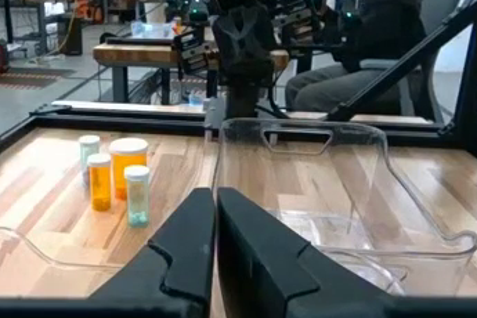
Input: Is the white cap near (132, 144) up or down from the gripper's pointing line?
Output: down
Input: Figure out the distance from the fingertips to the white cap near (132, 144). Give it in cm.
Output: 41.9
